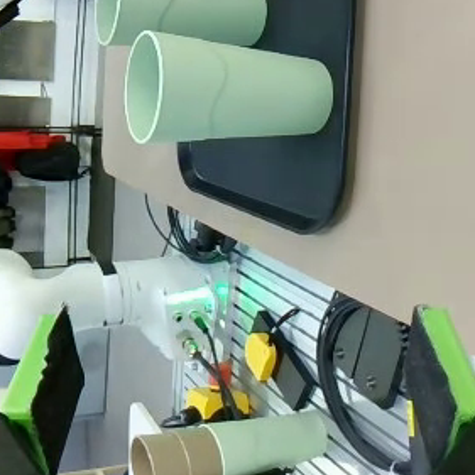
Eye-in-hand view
the green cup at [193, 88] measured width ... 70 millimetres
the green cup at [193, 88] overall length ... 172 millimetres
the tray at [283, 180] camera range ... 583 millimetres
